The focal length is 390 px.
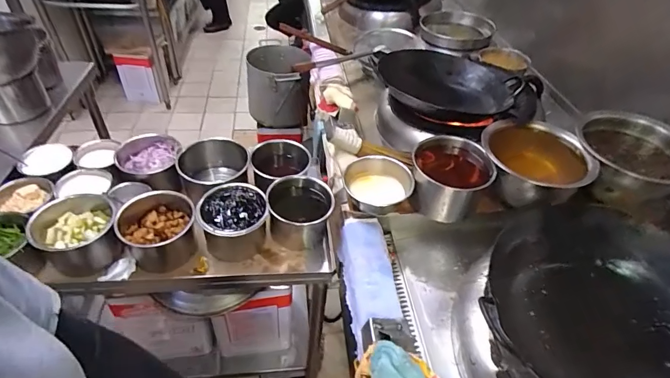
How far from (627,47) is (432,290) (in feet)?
4.744

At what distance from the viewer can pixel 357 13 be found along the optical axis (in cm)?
202.7

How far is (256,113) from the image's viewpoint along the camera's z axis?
2.019 m

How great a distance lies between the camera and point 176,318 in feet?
3.638

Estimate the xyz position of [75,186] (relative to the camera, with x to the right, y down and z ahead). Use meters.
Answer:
(-0.627, -0.007, 0.948)

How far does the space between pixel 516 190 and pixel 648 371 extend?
0.430 metres

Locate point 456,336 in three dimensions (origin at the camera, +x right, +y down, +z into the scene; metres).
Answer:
(0.245, 0.297, 0.792)

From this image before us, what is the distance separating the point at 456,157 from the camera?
98.6 cm

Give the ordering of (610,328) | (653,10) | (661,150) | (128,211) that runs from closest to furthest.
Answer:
(610,328) → (128,211) → (661,150) → (653,10)

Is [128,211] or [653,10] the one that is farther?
[653,10]

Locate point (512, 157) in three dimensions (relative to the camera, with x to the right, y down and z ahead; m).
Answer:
(0.469, -0.084, 1.036)

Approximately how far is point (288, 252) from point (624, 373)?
66.6 cm

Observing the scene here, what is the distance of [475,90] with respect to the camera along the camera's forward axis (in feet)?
4.482

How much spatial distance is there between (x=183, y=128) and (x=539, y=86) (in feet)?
7.402

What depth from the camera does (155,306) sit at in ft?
3.338

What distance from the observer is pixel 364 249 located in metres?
0.884

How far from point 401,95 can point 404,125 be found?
11.6cm

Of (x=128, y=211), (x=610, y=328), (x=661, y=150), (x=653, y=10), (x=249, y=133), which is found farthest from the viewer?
(x=249, y=133)

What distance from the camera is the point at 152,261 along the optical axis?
2.837ft

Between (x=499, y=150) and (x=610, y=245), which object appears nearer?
(x=610, y=245)

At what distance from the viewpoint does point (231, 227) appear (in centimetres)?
82.9

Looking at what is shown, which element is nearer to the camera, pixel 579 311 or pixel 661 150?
pixel 579 311

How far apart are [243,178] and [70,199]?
0.382 meters
